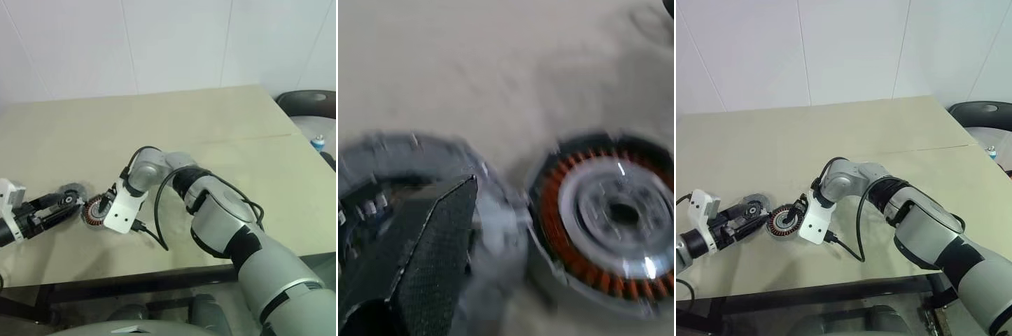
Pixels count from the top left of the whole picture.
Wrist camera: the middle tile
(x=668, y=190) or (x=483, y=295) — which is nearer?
(x=483, y=295)

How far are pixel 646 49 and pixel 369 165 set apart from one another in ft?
0.634

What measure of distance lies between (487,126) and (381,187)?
72mm

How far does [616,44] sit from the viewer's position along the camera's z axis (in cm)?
23.0

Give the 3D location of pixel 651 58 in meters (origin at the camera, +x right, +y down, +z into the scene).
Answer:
(0.093, -0.070, 0.226)

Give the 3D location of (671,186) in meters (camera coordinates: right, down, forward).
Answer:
(0.060, 0.007, 0.129)

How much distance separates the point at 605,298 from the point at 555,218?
2.8 cm

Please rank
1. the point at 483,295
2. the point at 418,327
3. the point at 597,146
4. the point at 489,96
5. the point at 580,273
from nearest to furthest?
the point at 418,327 < the point at 483,295 < the point at 580,273 < the point at 597,146 < the point at 489,96

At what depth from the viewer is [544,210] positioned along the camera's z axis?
11.9 centimetres

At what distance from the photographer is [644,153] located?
0.139 metres

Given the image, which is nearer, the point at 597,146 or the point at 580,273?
the point at 580,273

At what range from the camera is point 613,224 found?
0.118 meters

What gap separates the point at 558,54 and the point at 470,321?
16.5 centimetres

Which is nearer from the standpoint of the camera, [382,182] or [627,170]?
[382,182]

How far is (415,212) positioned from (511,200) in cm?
3.3

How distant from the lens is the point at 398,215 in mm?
83

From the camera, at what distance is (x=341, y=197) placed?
0.105 meters

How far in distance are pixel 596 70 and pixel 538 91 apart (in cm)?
4.3

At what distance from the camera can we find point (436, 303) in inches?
3.01

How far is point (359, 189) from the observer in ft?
0.349

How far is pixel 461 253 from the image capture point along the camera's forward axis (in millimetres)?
97

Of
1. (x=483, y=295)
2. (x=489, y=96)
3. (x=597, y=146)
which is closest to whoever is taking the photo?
(x=483, y=295)

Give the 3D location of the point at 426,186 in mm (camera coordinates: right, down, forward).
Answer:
(-21, 5, 105)
